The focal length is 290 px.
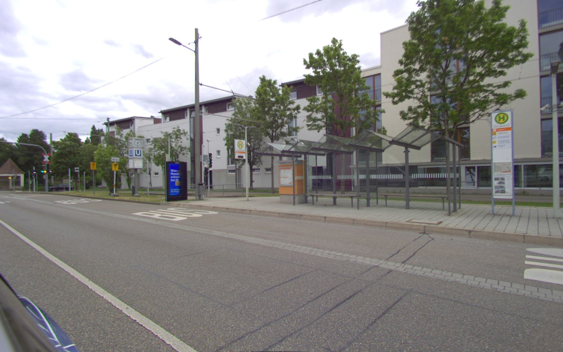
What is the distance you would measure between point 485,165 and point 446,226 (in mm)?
15997

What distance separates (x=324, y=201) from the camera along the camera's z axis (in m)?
14.4

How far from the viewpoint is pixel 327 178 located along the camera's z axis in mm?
12733

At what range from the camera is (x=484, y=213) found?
9.10m

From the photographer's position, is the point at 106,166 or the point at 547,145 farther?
the point at 106,166

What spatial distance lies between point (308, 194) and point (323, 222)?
3581mm

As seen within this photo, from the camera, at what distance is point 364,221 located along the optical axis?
8.63m

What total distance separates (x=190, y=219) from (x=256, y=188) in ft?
74.6

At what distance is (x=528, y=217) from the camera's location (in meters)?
8.31

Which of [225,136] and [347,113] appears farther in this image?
[225,136]

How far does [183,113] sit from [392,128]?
2708cm

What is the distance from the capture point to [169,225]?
10.2 metres

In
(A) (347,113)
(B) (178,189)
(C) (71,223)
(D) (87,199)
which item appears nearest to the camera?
(C) (71,223)

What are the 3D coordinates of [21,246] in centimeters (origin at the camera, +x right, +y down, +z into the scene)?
(-596, 162, 682)

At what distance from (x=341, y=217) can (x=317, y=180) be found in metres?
4.92

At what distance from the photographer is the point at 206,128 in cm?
3733

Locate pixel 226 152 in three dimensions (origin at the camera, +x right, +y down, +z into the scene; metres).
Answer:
(-6.17, -2.69, 35.57)

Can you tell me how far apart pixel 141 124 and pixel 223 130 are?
60.4 feet

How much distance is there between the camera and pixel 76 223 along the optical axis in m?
10.7

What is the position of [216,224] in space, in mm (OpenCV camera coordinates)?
(-2086, 1634, 9999)

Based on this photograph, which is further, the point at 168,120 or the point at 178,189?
the point at 168,120

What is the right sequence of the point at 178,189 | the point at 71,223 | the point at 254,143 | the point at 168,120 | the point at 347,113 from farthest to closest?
the point at 168,120
the point at 254,143
the point at 347,113
the point at 178,189
the point at 71,223

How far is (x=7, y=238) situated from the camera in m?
7.81
